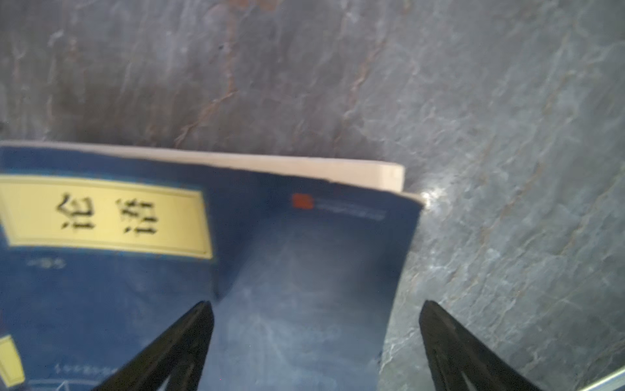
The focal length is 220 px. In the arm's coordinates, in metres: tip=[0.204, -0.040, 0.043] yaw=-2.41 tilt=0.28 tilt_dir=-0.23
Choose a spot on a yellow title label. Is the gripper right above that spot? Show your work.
Yellow title label: at (55, 210)
Going straight down, the gripper lands at: (322, 268)
Error right in the picture ≈ -0.110 m
Error up in the picture ≈ 0.041 m
Picture right, in the arm's axes = (cos(yaw), sin(yaw)) = (cos(-2.41), sin(-2.41)) = (-0.744, -0.668)
Picture up, in the arm's axes = (-sin(yaw), cos(yaw)) = (0.668, -0.744)
Move = error right × picture right + error up × picture up = -0.110 × (-0.744, -0.668) + 0.041 × (0.668, -0.744) = (0.109, 0.043) m
Target = tip + move = (0.204, -0.040) + (0.109, 0.043) = (0.313, 0.003) m
Length of the move = √(0.109² + 0.043²) = 0.117 m
Lined up (within 0.02 m)? 0.117 ≥ 0.02, so no
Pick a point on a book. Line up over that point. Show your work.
Book: at (137, 232)
Going straight down, the gripper lands at: (322, 268)
Error right in the picture ≈ -0.078 m
Error up in the picture ≈ 0.031 m
Picture right, in the arm's axes = (cos(yaw), sin(yaw)) = (cos(-2.41), sin(-2.41)) = (-0.744, -0.668)
Picture up, in the arm's axes = (-sin(yaw), cos(yaw)) = (0.668, -0.744)
Move = error right × picture right + error up × picture up = -0.078 × (-0.744, -0.668) + 0.031 × (0.668, -0.744) = (0.079, 0.029) m
Target = tip + move = (0.204, -0.040) + (0.079, 0.029) = (0.283, -0.011) m
Length of the move = √(0.079² + 0.029²) = 0.084 m
Already lined up (within 0.02 m)? 0.084 ≥ 0.02, so no
